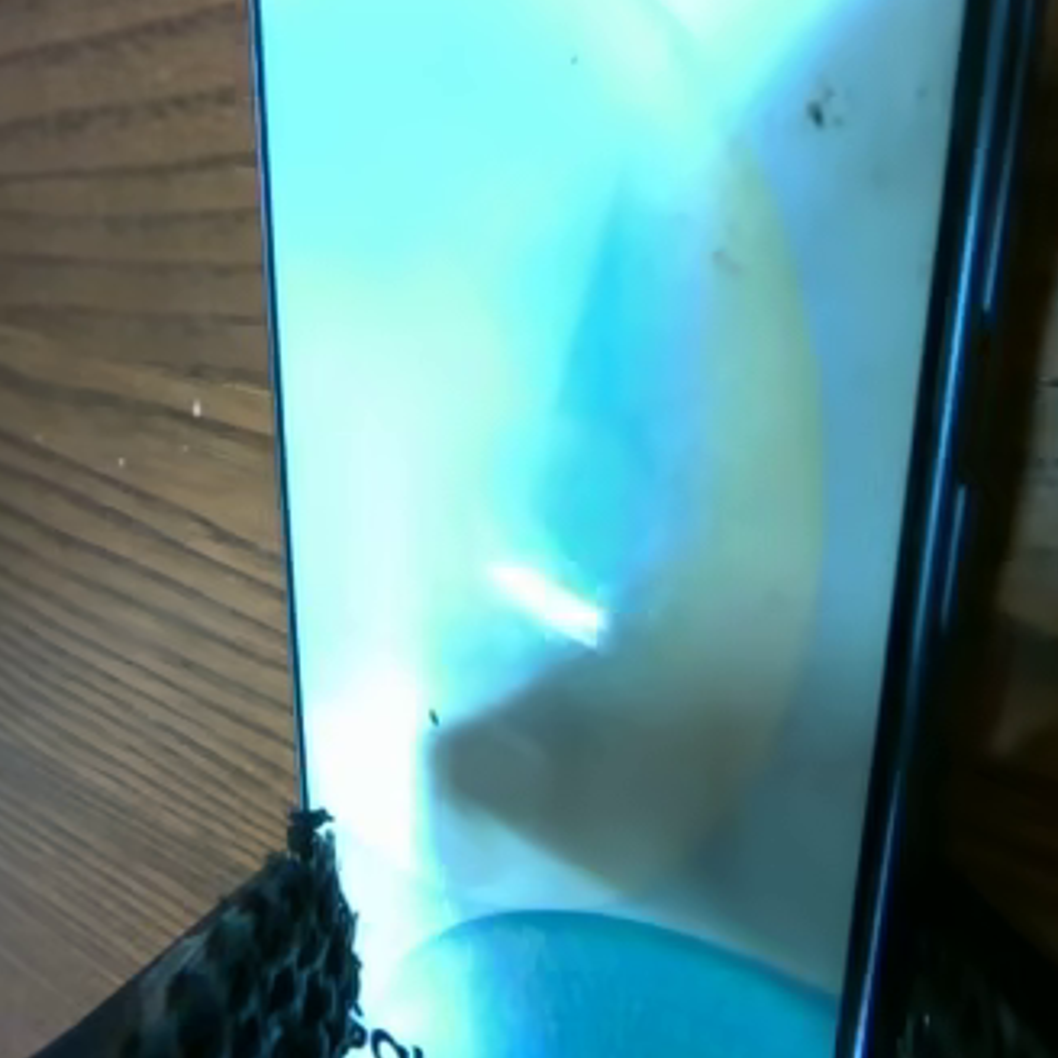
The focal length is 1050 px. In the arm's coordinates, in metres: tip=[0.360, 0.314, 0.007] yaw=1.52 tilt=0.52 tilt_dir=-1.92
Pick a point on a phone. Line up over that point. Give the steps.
Phone: pixel (637, 153)
Where the gripper would land: (647, 890)
Gap right in the image ≈ -0.002 m
Gap up in the image ≈ 0.065 m
Image right, in the arm's axes = (cos(yaw), sin(yaw)) = (cos(1.52), sin(1.52)) = (0.051, 0.999)
Image up, in the arm's axes = (-sin(yaw), cos(yaw)) = (-0.999, 0.051)
Move = gap right × image right + gap up × image up = -0.002 × (0.051, 0.999) + 0.065 × (-0.999, 0.051) = (-0.065, 0.001) m
New position = tip + move = (0.360, 0.314) + (-0.065, 0.001) = (0.295, 0.315) m
Length of the move = √((-0.065)² + 0.001²) = 0.065 m
Lined up already (within 0.02 m)? 0.065 ≥ 0.02, so no
